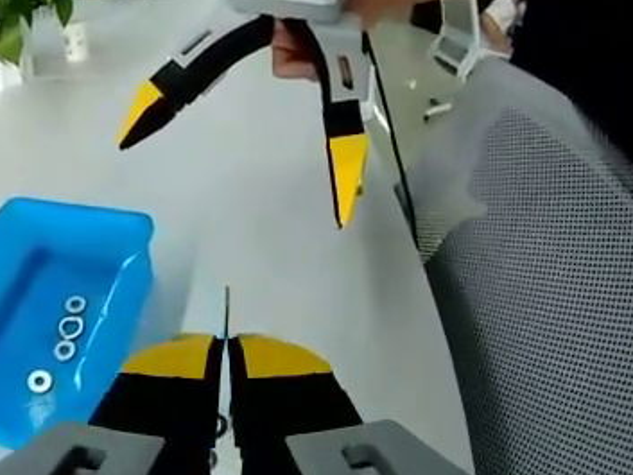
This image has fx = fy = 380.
Question: The spot at pixel (17, 264) further away than the spot at pixel (58, 120)?
Answer: No

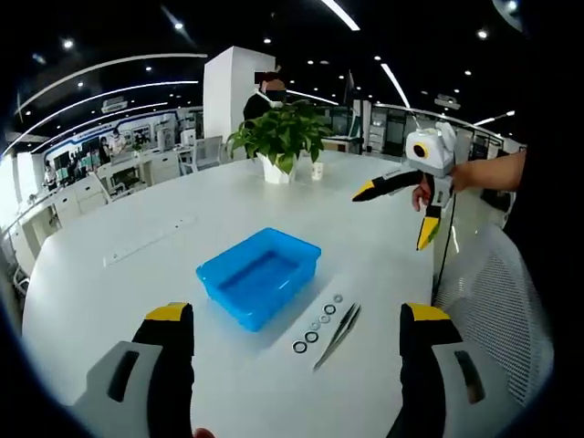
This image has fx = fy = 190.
Question: The spot at pixel (323, 64) further away than the spot at pixel (212, 235)?
Answer: Yes

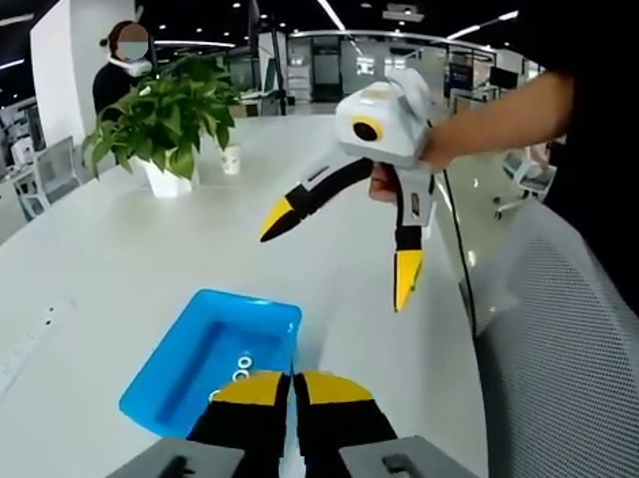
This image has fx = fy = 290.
Question: The spot at pixel (332, 79) further away than the spot at pixel (332, 351)?
Answer: Yes

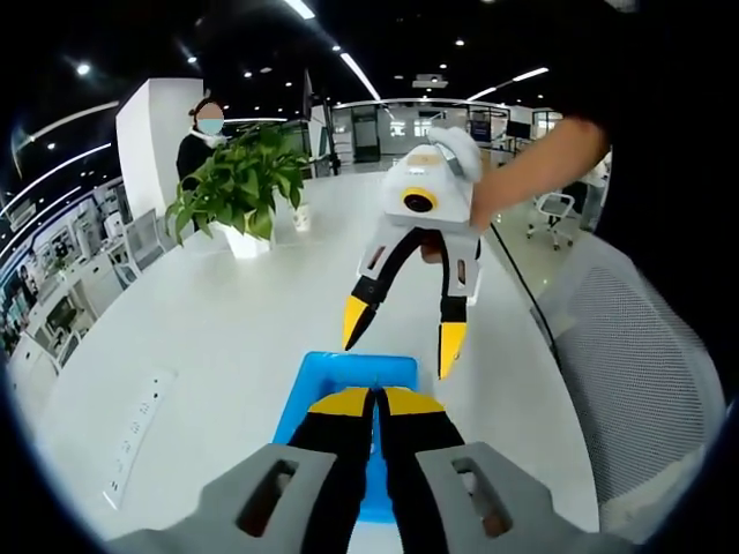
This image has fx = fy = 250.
Question: The spot at pixel (214, 324) further away than the spot at pixel (428, 167)?
Answer: Yes

